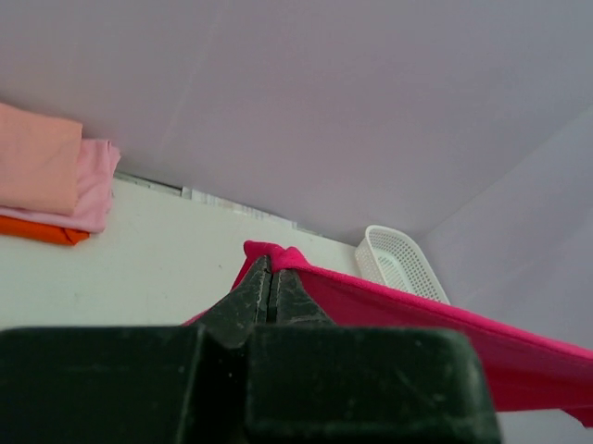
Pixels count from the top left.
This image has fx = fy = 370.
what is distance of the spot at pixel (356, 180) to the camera 92.8 centimetres or so.
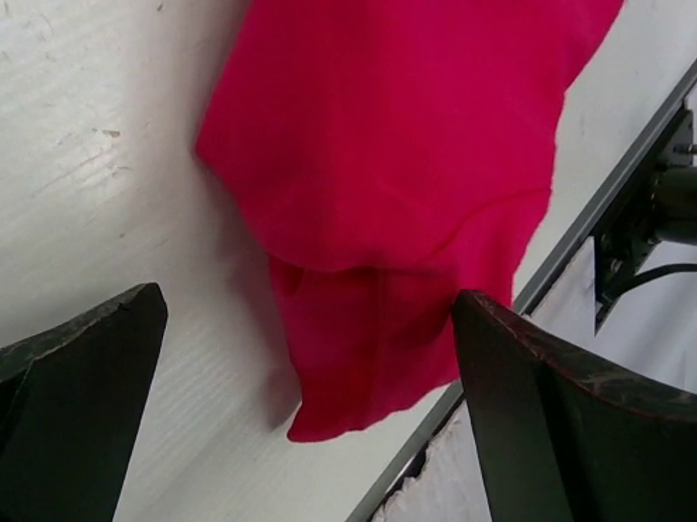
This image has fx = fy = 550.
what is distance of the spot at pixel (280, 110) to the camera 13.7 centimetres or so.
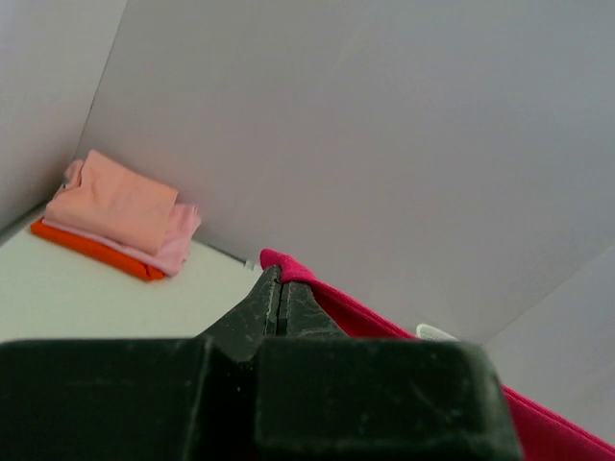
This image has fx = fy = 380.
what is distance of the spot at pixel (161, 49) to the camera 72.5 centimetres or so.
